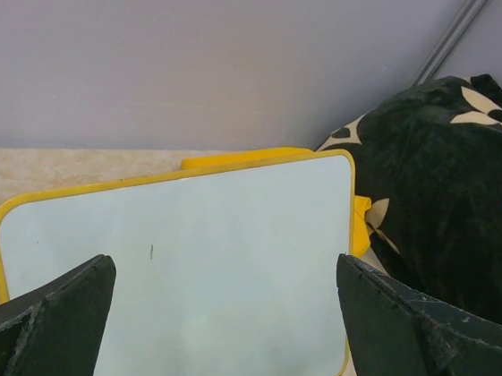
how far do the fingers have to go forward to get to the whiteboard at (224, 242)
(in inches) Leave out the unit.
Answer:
4.4
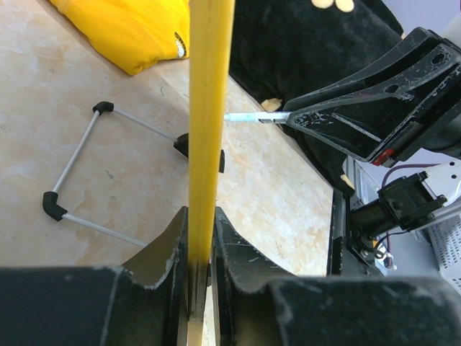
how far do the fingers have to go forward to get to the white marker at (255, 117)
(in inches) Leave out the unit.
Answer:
4.9
